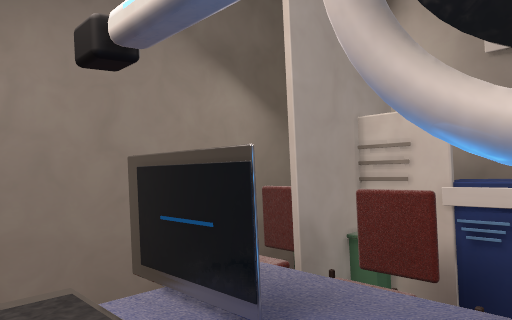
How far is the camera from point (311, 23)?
286.2cm

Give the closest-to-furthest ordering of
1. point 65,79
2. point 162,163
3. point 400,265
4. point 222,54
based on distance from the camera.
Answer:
point 162,163
point 400,265
point 65,79
point 222,54

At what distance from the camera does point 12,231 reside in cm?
266.4

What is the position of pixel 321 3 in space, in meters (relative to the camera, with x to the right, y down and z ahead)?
(0.465, -1.111, 2.941)

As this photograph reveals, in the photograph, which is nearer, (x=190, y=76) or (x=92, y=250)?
(x=92, y=250)

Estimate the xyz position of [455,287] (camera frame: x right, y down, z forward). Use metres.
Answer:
(1.280, 0.818, 2.657)

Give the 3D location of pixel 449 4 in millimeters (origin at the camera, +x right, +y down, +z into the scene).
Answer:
(247, -199, 530)

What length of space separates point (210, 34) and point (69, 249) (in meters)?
2.15

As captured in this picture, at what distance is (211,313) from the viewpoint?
1237mm

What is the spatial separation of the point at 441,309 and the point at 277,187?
197.3 centimetres

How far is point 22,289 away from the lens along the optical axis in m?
2.69

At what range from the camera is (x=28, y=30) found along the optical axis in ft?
9.08

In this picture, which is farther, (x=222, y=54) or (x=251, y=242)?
(x=222, y=54)

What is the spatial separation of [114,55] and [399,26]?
1.11 metres

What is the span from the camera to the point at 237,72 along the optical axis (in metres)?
3.94

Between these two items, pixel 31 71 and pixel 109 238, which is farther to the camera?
pixel 109 238

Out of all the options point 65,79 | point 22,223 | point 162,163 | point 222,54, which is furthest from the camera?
point 222,54

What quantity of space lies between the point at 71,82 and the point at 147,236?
185.5 cm

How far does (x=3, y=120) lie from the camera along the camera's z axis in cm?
265.3

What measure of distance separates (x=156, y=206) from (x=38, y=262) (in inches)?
68.95

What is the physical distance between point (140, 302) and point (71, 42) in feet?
7.38

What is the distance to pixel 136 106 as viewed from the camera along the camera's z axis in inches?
128.04

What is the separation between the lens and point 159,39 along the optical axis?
131.9 centimetres
